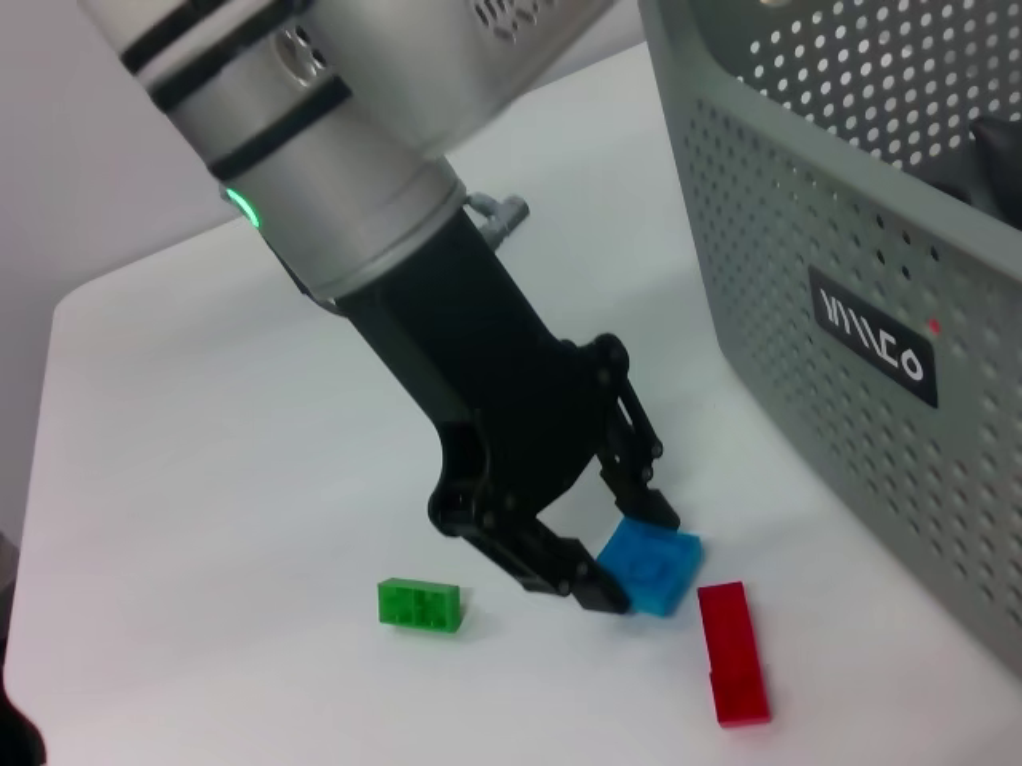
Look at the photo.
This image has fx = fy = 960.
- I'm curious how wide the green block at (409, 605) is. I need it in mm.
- 17mm
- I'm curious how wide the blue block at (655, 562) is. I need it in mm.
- 35mm
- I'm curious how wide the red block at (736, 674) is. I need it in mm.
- 15mm
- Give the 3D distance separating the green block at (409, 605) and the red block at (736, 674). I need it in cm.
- 12.8cm
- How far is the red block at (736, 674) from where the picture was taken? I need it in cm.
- 30.9cm
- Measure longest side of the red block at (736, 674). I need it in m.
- 0.048m
